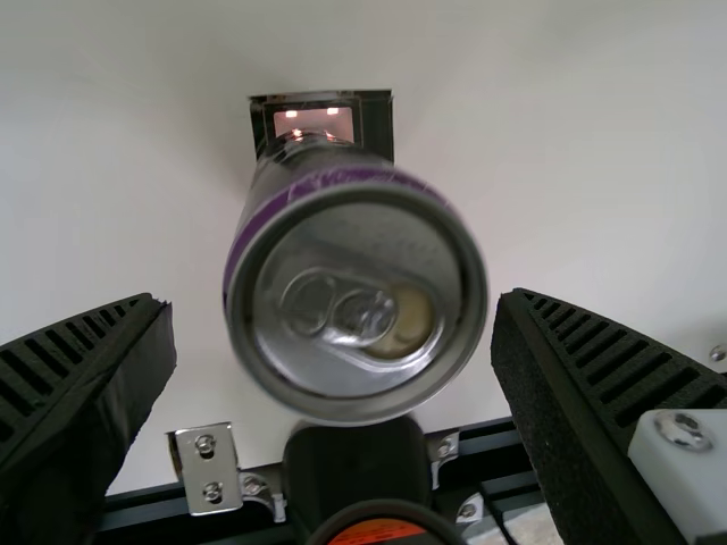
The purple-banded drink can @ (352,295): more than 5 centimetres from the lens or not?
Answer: yes
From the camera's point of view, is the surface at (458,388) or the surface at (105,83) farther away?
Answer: the surface at (458,388)
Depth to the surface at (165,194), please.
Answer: 21.9 centimetres
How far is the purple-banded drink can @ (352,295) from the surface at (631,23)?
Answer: 24.0 centimetres
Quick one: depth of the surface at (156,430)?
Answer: 26.5 centimetres
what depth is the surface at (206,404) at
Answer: 26.5 centimetres
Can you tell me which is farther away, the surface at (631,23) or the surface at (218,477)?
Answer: the surface at (218,477)
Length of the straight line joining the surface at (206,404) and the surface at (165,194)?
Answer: 12.8 centimetres
